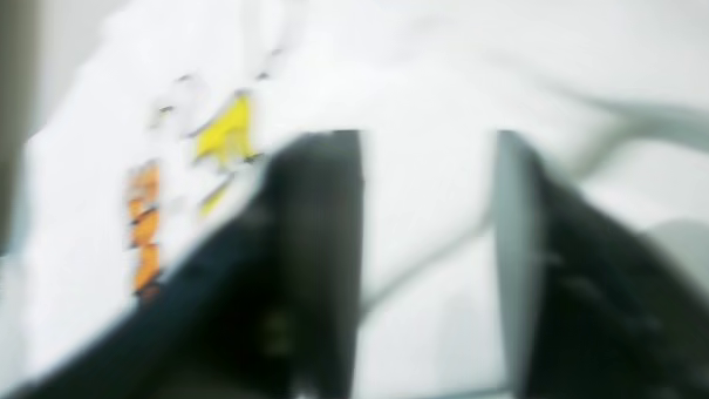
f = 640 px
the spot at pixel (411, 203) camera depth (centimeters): 26
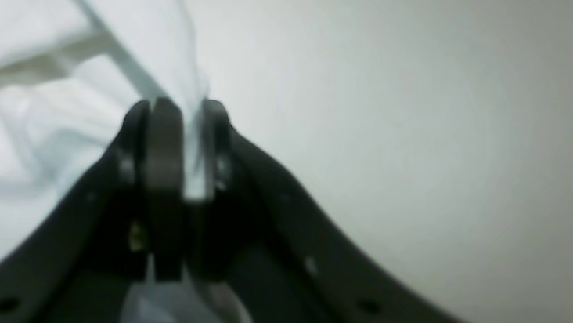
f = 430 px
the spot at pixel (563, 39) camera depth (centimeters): 19
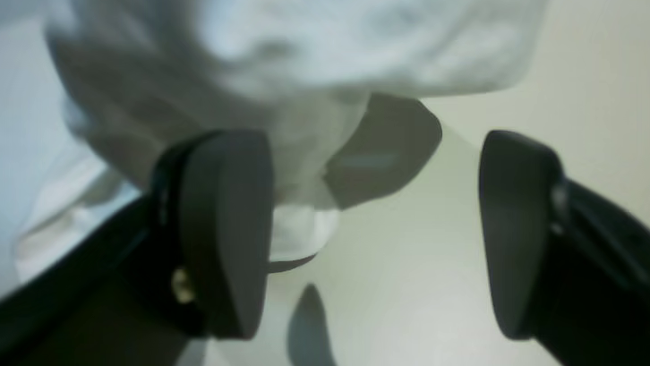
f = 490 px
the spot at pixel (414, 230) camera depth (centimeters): 26
